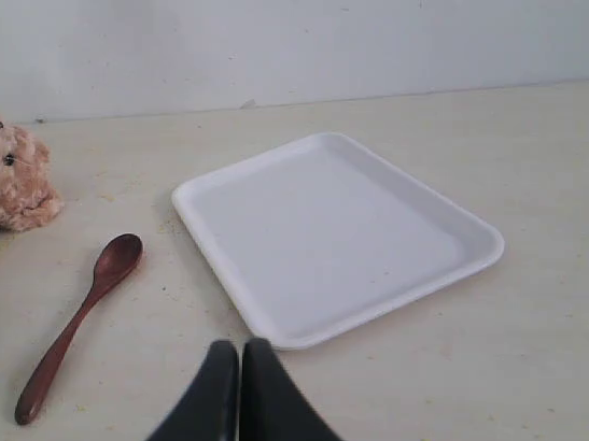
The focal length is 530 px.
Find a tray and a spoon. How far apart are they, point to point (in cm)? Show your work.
Tray: at (318, 237), depth ≈ 44.4 cm
Spoon: at (122, 253), depth ≈ 45.8 cm
Difference in the image plane ≈ 16.8 cm
Depth difference = 45.8 - 44.4 = 1.4 cm
Distance = sqrt(difference in the image plane^2 + depth difference^2) = sqrt(16.8^2 + 1.4^2) = 16.9 cm
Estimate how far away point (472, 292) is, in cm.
36.6
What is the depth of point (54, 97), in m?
0.756
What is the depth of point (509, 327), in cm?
33.7
